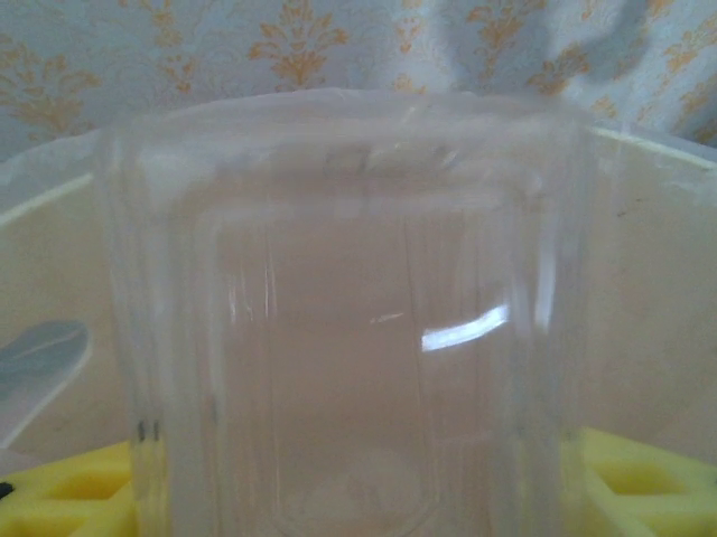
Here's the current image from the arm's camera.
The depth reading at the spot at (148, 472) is 7 centimeters.
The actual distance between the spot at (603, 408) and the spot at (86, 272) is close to 19 centimeters.
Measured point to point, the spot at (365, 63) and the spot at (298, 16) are 6 centimeters apart.
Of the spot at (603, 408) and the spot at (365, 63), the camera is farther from the spot at (365, 63).
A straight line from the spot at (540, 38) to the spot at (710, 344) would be 27 centimeters long.
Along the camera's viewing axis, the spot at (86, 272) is 11 centimeters out.
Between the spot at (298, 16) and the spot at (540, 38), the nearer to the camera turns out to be the spot at (298, 16).
